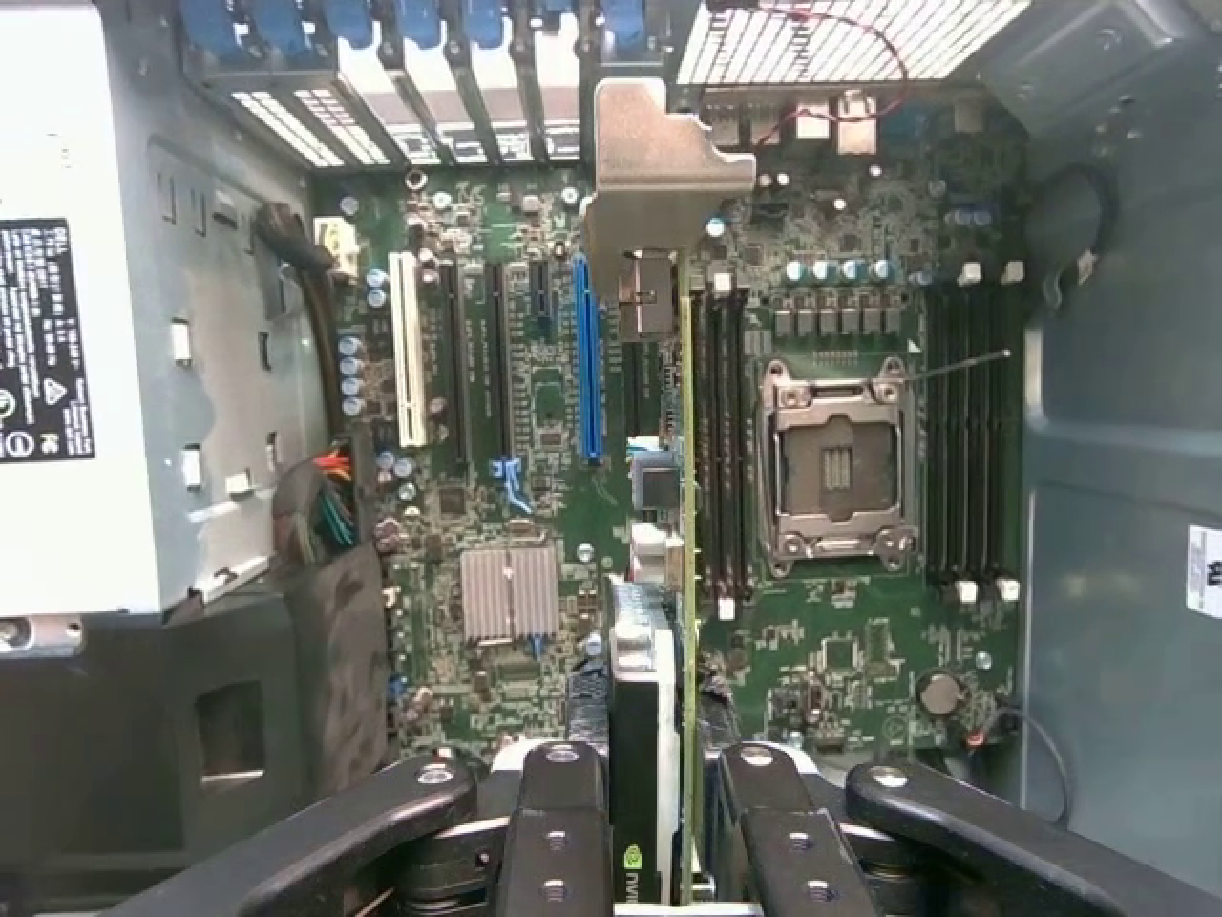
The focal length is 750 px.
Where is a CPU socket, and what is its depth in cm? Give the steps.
Pixel: (837, 444)
Endpoints: (833, 378), (839, 556)
Apparent span = sqrt((839 - 833)^2 + (556 - 378)^2) = 178 px
Physical span ≈ 8.4 cm
Depth = focal length * physical span / apparent span = 750 * 8.4 / 178 = 35.4 cm
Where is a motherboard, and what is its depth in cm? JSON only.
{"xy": [860, 319], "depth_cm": 35.0}
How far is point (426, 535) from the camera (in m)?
0.35
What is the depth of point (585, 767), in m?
0.10
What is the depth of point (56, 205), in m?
0.20
